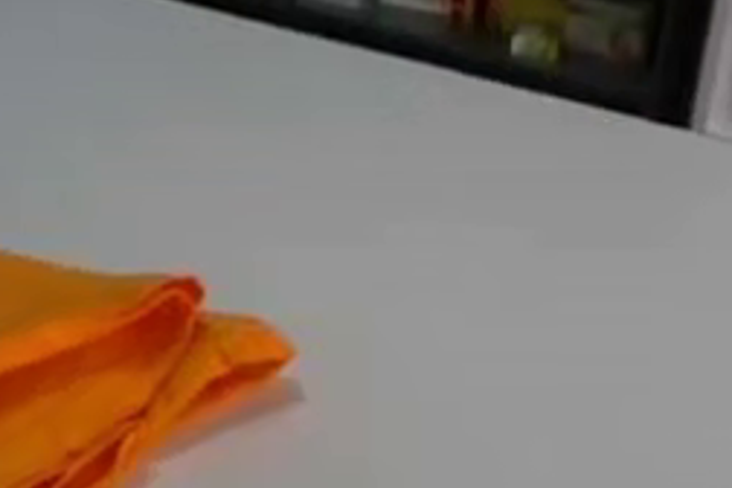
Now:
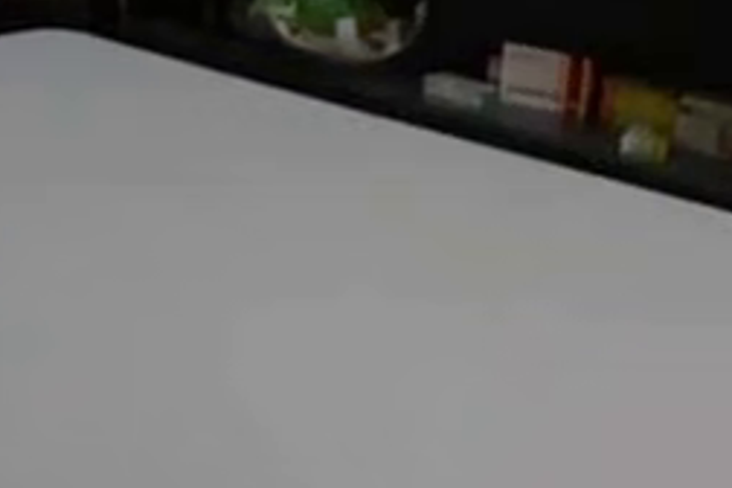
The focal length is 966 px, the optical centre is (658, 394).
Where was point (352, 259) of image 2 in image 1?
[206, 162]
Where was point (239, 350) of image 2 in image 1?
[85, 256]
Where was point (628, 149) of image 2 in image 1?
[518, 51]
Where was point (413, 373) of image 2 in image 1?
[271, 274]
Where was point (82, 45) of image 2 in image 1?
out of view
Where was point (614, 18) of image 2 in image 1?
out of view
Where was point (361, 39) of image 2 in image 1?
out of view
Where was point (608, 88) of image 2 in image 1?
out of view
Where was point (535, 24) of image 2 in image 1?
out of view
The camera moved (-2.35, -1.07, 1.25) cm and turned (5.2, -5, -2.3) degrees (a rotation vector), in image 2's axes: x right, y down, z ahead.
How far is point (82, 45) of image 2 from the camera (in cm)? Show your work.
Same point in image 1: out of view, so can't triangulate
Estimated depth ≈ 75.6 cm
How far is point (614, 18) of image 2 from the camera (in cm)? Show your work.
Same point in image 1: out of view, so can't triangulate
Estimated depth ≈ 185.9 cm
